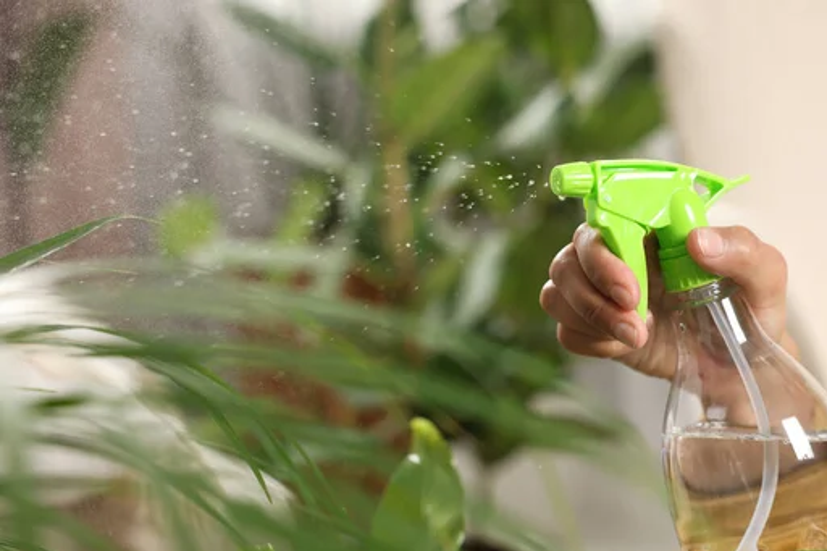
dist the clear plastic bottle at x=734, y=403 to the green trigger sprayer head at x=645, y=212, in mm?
107 mm.
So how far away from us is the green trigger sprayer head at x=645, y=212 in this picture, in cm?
77.5 cm.
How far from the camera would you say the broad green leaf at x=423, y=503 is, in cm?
81.9 cm.
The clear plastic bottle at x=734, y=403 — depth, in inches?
32.1 in.
